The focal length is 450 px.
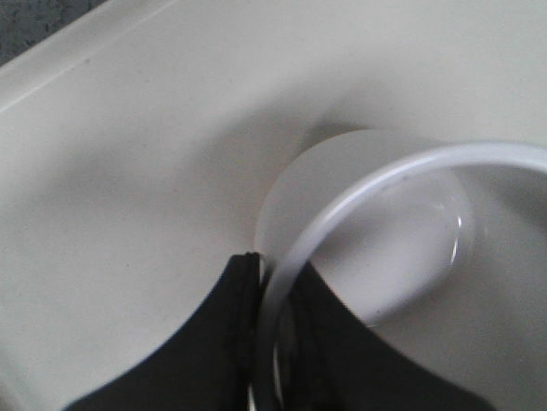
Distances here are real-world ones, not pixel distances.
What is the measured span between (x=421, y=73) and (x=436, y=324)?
0.104 meters

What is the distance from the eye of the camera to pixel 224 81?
0.602ft

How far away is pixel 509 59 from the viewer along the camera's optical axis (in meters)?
0.201

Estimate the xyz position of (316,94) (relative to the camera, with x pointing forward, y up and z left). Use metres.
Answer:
(0.190, 0.047, -0.018)

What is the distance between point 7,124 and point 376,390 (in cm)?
16.6

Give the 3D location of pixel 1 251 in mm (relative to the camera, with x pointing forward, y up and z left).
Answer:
(174, -17, 103)

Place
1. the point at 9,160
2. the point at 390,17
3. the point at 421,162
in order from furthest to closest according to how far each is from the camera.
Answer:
the point at 390,17
the point at 9,160
the point at 421,162

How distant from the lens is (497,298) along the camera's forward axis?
0.170 meters

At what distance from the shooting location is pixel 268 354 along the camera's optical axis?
0.332 feet

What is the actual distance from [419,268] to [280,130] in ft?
0.258

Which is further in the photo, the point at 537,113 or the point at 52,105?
the point at 537,113

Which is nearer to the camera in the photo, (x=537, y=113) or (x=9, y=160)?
(x=9, y=160)

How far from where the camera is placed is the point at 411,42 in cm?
19.4

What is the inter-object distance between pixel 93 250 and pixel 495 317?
15.2cm

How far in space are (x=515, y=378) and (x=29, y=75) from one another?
0.203m

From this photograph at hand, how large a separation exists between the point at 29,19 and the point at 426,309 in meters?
0.192

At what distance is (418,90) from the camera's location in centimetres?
19.6

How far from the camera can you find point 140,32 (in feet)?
0.581

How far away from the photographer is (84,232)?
0.585 ft

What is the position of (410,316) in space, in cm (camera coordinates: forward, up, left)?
(18.6, -4.4, -5.5)

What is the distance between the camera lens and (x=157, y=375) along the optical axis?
0.068 metres

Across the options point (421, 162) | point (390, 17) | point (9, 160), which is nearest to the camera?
point (421, 162)

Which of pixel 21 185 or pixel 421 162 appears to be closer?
pixel 421 162
